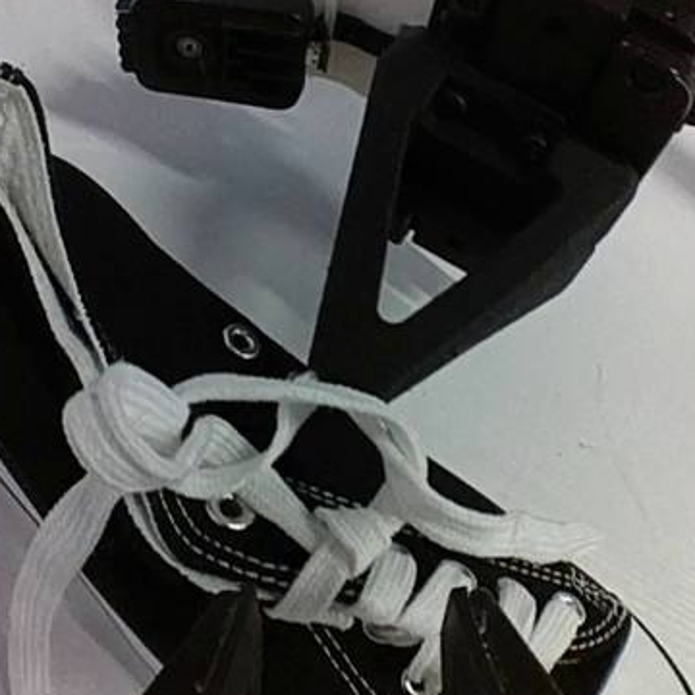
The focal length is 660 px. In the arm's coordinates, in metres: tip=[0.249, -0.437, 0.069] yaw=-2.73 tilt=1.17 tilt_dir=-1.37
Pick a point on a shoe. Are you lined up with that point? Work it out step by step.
Shoe: pixel (334, 524)
Spot straight below the gripper: (323, 624)
Gap right in the image ≈ -0.001 m
Gap up in the image ≈ 0.018 m
Image right, in the arm's axes = (cos(yaw), sin(yaw)) = (cos(-2.73), sin(-2.73)) = (-0.916, -0.400)
Image up, in the arm's axes = (-sin(yaw), cos(yaw)) = (0.400, -0.916)
Move = gap right * image right + gap up * image up = -0.001 * (-0.916, -0.400) + 0.018 * (0.400, -0.916) = (0.008, -0.016) m
New position = tip + move = (0.249, -0.437) + (0.008, -0.016) = (0.257, -0.453) m
Distance to move = sqrt(0.008^2 + (-0.016)^2) = 0.018 m
Lined up (within 0.02 m)? 0.018 < 0.02, so yes
